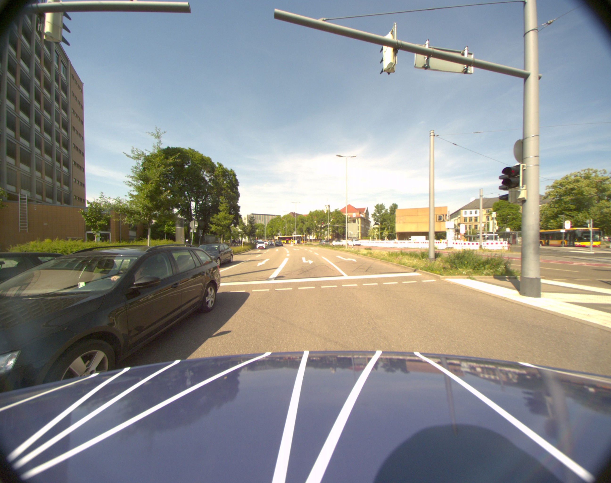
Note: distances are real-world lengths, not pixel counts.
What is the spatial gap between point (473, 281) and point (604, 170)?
302 ft

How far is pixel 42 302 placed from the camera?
116 inches

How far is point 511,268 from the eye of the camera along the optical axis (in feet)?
27.7

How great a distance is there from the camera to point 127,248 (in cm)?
1991

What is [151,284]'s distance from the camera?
3.45 meters

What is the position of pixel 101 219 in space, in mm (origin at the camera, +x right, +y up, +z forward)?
(-19226, 2307, 20045)

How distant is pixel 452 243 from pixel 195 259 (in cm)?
2833

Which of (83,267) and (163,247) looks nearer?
(83,267)

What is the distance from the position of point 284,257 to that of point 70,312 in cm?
1784

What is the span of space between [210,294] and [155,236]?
44852 mm

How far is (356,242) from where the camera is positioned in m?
49.6

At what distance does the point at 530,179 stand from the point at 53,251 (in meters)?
28.1

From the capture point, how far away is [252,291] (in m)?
7.00

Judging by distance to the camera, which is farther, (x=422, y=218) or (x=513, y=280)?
(x=422, y=218)

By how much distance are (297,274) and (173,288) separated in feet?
22.9

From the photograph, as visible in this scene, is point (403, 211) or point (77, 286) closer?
point (77, 286)

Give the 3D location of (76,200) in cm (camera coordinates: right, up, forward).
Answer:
(-4884, 910, 4550)

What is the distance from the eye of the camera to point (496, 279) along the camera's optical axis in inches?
305

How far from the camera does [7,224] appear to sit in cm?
2032

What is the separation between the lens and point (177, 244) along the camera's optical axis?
24495mm

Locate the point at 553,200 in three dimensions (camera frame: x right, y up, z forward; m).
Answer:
(75.05, 13.16, 65.30)

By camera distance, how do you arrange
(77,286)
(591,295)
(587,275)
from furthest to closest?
1. (587,275)
2. (591,295)
3. (77,286)

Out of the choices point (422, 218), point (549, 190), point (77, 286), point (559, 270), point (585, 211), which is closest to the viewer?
point (77, 286)
